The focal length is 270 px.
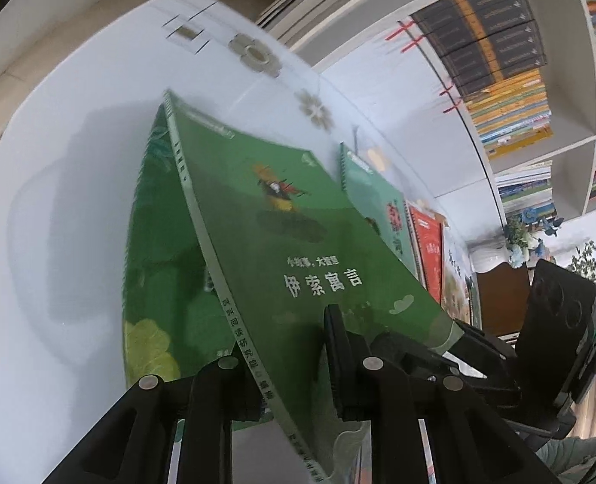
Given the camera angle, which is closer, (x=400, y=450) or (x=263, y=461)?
(x=400, y=450)

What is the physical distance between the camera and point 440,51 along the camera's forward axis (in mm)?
302

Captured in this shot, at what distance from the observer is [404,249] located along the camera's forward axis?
36.0cm

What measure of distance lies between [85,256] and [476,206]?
2.853 ft

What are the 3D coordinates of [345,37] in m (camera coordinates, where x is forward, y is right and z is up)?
(0.327, 0.076, 0.332)

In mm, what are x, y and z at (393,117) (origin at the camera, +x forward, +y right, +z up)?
(440, 182, 239)

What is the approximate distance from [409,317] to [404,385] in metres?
0.101

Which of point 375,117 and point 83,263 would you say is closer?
point 83,263

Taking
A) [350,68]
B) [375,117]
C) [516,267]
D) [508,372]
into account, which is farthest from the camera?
[516,267]

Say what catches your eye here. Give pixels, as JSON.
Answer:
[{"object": "bookshelf", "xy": [561, 86]}]

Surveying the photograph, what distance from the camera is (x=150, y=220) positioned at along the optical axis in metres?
0.132

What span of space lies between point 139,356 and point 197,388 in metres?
0.072

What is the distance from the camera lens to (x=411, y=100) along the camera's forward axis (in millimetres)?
398

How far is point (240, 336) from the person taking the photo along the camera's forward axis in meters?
0.079

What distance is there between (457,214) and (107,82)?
34.28 inches

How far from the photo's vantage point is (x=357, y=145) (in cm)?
37.8

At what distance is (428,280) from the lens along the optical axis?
0.389 meters

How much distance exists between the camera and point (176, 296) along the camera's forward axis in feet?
0.436
